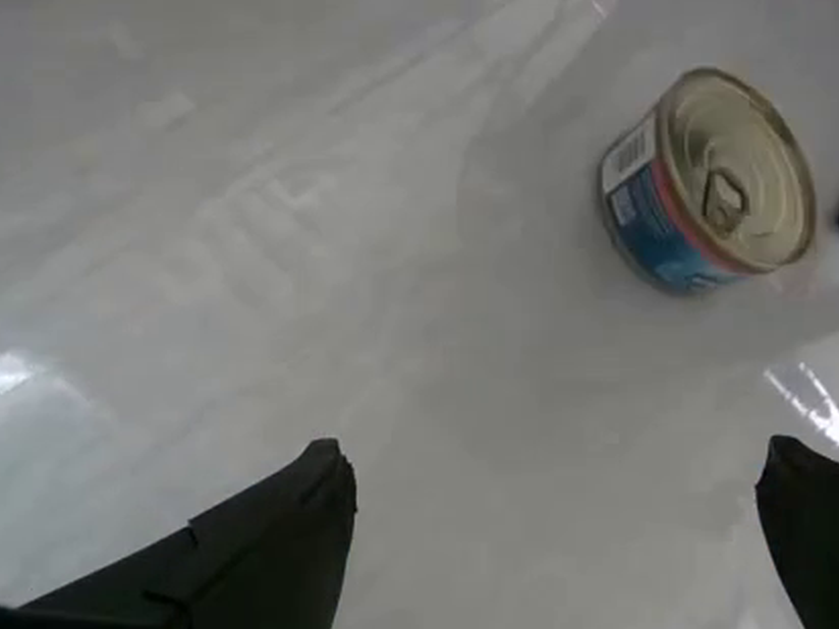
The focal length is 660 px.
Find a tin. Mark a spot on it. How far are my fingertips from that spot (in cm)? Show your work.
Where the fingertips would meet: at (556, 476), depth ≈ 11.0 cm
Tin: at (707, 190), depth ≈ 24.8 cm
Forward = object depth - fingertip depth = 24.8 - 11.0 = 13.8 cm
Right of the fingertips ≈ 7.0 cm
Down from the fingertips ≈ -8.3 cm
Distance = sqrt(forward^2 + right^2 + down^2) = sqrt(13.8^2 + 7.0^2 + (-8.3)^2) = 17.6 cm
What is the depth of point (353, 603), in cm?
18.3
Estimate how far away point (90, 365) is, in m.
0.166
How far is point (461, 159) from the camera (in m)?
0.242
